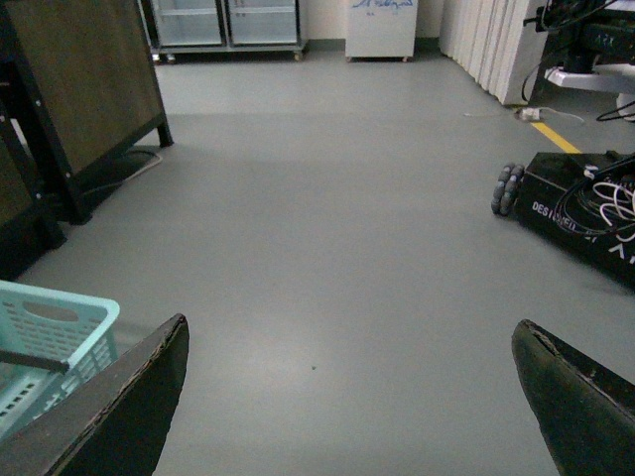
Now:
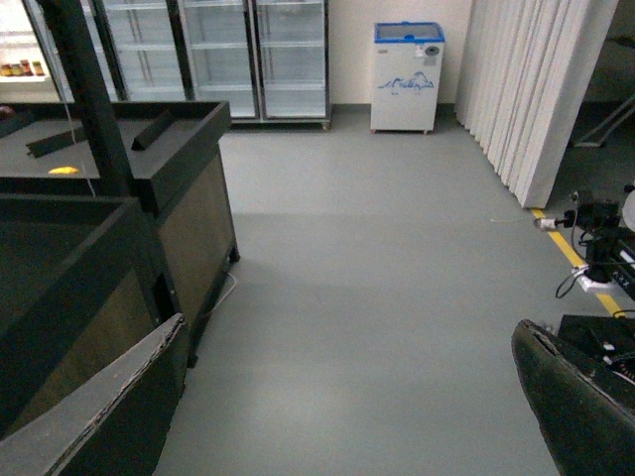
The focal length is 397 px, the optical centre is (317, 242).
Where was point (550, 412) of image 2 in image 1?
on the gripper
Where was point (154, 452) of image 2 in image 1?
on the gripper
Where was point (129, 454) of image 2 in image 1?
on the gripper
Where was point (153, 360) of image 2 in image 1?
on the gripper
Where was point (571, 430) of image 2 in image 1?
on the gripper
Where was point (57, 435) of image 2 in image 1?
on the gripper
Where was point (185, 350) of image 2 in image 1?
on the gripper
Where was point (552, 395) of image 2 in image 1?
on the gripper
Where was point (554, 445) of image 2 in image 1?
on the gripper
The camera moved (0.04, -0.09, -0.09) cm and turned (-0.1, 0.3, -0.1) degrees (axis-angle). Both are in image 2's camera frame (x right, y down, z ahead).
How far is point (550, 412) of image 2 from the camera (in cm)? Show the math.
Same point in image 1: it moves with the camera, so can't triangulate
Depth by eye ≈ 8.5 cm
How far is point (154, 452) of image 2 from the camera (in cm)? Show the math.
Same point in image 1: it moves with the camera, so can't triangulate
Depth by eye ≈ 8.4 cm
